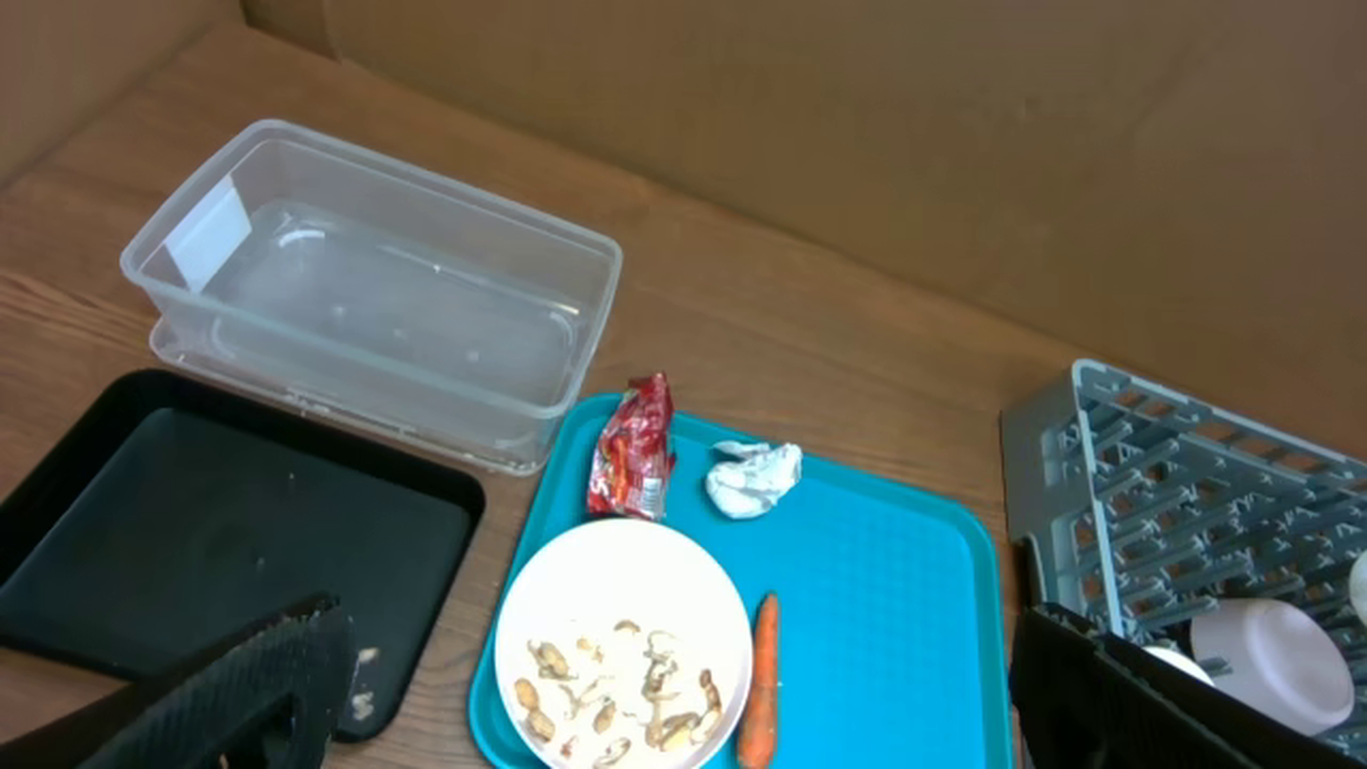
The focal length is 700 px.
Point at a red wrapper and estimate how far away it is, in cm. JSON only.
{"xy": [633, 460], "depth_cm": 57.0}
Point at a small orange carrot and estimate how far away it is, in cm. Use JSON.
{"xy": [765, 658], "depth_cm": 51.6}
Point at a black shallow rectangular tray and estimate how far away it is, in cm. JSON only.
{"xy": [206, 509], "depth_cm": 47.7}
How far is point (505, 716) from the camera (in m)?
0.46
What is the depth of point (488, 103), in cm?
76.9
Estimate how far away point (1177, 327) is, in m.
0.80
